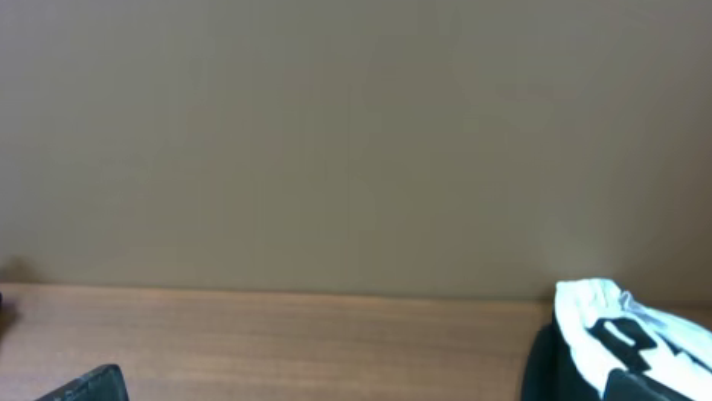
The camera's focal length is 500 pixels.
Seen from the camera, the plain wall at pixel (349,90) lies at a depth of 55.4 cm.
Between the plain wall at pixel (349,90) and pixel (612,99), the distance is 28.2 cm.
From the lens, pixel (708,29) is about 47.1 cm away.
Measured from the camera, pixel (356,238) is 62.7 cm away.
The distance separating pixel (356,238) and pixel (708,29) is roughly 43.7 cm.
The distance of pixel (84,215) from pixel (70,55) is about 21.0 cm.
From where the picture was taken, pixel (612,99) is about 51.5 cm away.
The distance between the lens and pixel (450,23) is 50.8 cm.
